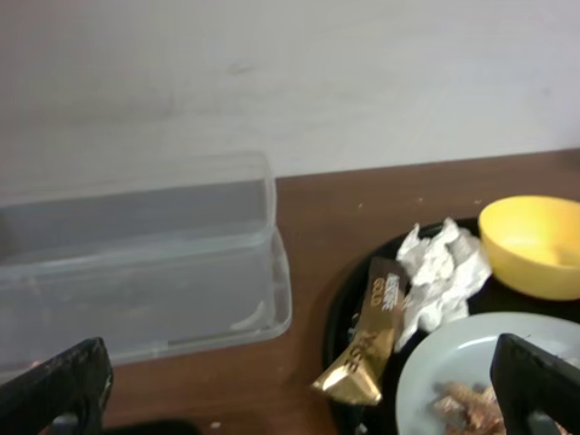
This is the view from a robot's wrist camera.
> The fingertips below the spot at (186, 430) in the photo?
No.
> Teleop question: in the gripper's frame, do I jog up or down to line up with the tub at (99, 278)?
Down.
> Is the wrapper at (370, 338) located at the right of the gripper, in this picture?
Yes.
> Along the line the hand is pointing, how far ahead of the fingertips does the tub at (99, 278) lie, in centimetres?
About 16.0 centimetres.
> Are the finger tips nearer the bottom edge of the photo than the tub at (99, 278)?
Yes.
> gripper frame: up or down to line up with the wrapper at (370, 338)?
Down.
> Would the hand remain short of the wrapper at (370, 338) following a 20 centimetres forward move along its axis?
No.
